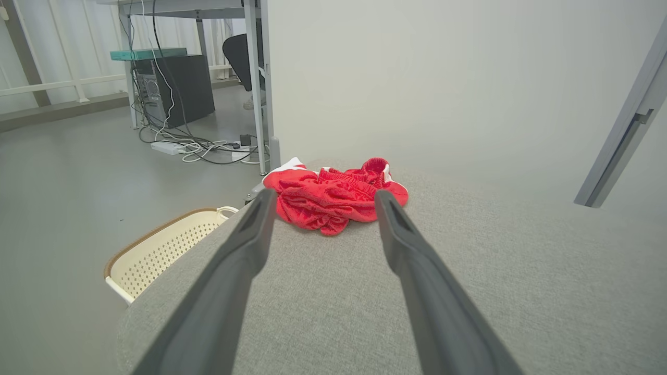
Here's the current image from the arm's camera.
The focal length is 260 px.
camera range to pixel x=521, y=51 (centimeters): 59.7
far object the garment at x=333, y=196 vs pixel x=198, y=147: pixel x=198, y=147
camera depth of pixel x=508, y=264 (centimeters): 28.2
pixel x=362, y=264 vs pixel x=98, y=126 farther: pixel x=98, y=126
